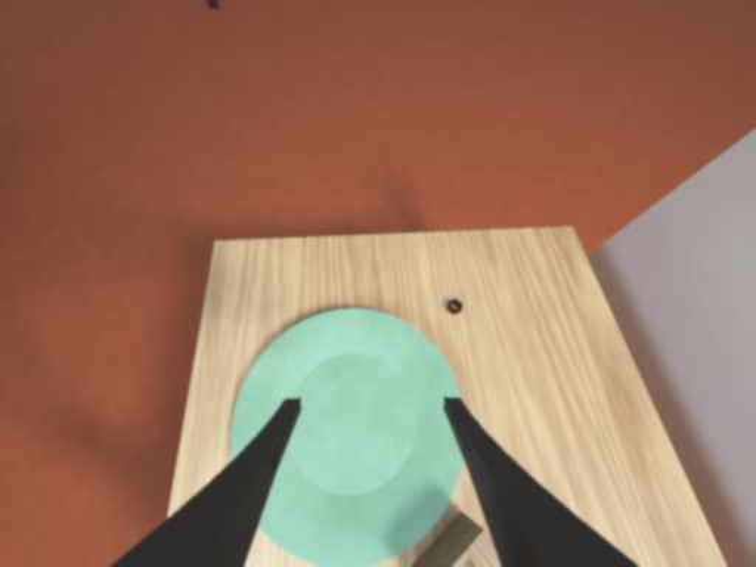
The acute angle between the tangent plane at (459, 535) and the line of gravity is 0 degrees.
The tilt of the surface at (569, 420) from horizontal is 0 degrees.
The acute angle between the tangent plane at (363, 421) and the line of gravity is 90 degrees.
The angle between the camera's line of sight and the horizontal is 64 degrees.
